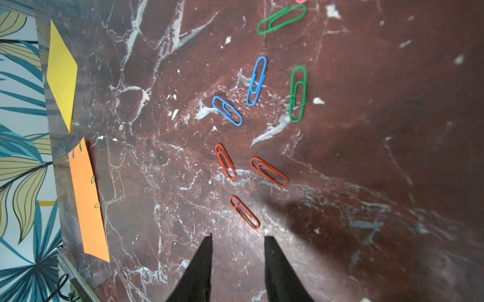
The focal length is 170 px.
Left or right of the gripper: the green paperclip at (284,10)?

Right.

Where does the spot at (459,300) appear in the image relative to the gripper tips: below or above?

Below.

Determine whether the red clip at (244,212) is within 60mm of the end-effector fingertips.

yep

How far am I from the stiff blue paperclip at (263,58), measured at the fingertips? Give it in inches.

About 4.2in.

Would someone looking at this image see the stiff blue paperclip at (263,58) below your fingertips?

Nope.

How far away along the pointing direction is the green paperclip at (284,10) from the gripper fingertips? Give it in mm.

About 57mm.

